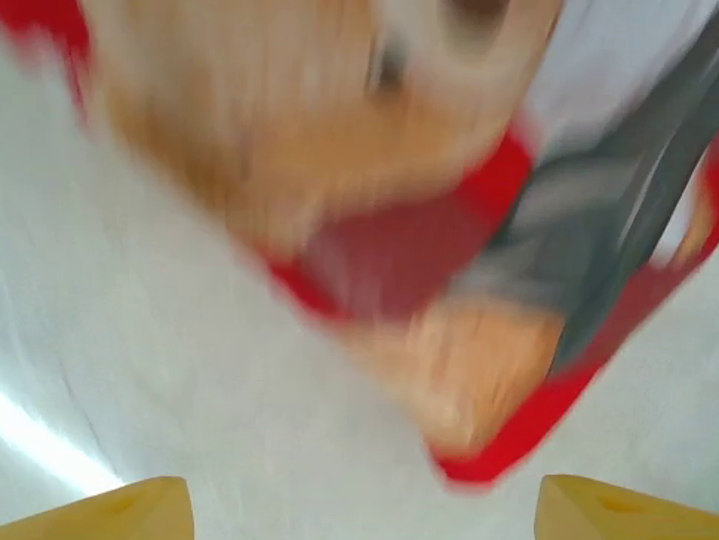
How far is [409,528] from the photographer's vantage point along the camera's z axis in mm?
234

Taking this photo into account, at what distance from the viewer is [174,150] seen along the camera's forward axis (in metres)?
0.142

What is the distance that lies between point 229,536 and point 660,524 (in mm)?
167

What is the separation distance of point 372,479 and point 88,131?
0.152 m

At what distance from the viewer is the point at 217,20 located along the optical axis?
132 mm

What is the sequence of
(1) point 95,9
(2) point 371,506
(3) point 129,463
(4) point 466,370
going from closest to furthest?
(1) point 95,9, (4) point 466,370, (3) point 129,463, (2) point 371,506

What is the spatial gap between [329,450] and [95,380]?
0.082 metres

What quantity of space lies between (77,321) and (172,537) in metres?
0.089

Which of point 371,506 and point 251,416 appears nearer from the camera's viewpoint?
point 251,416

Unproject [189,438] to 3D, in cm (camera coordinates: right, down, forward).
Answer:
(-5.4, 5.3, 18.1)

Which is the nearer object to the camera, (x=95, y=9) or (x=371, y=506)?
(x=95, y=9)

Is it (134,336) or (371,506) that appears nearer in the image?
(134,336)

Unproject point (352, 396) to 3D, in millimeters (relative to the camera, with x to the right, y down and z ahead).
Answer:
(-3, 43, 197)

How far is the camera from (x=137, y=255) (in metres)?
0.153

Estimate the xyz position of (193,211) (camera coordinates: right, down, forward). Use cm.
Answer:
(-4.4, -1.5, 15.4)

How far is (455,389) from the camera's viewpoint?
0.155 meters

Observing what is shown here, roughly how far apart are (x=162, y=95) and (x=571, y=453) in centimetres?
21.7

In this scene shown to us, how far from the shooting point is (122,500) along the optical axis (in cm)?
8.0

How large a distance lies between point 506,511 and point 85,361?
7.34 inches

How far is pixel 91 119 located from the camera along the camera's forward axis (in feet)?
0.449

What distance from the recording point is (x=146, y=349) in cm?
16.4

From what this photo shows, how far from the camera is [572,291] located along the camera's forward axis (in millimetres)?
159

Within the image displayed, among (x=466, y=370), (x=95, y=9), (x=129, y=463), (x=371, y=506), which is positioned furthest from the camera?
(x=371, y=506)
